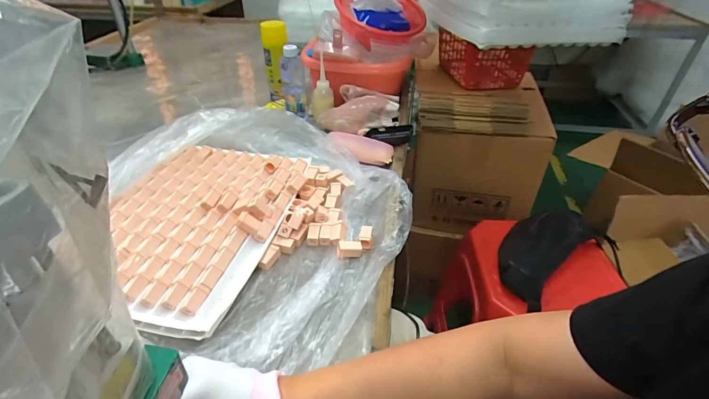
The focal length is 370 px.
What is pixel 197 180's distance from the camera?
0.67m

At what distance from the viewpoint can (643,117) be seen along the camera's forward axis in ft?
7.25

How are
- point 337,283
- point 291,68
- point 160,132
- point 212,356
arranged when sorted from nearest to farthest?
point 212,356 → point 337,283 → point 160,132 → point 291,68

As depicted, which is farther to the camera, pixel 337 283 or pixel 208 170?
pixel 208 170

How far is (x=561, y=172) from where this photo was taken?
1.73 meters

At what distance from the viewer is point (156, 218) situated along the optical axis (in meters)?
0.59

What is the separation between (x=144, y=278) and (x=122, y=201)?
0.19m

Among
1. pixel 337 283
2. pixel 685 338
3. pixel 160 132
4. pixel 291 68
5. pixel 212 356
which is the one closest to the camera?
pixel 685 338

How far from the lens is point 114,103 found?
96.7 centimetres

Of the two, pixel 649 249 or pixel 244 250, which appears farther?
pixel 649 249

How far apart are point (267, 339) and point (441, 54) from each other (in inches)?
35.32

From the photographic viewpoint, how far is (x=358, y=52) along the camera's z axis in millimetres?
874

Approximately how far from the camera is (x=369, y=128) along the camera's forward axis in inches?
32.81

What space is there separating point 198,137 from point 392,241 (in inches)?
15.74

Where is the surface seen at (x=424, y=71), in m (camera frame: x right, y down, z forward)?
(0.180, -0.332, 0.953)

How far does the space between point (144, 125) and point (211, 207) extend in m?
0.54

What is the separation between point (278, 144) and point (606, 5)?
681 millimetres

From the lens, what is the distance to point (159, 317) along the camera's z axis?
1.496 feet

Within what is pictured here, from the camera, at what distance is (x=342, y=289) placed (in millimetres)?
525

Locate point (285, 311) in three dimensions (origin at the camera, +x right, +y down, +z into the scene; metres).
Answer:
(-0.092, 0.148, 0.488)

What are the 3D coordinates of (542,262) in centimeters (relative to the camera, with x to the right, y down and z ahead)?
(36.0, 12.1, 70.3)

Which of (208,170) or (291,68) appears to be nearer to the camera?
(208,170)

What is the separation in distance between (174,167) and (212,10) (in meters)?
1.78
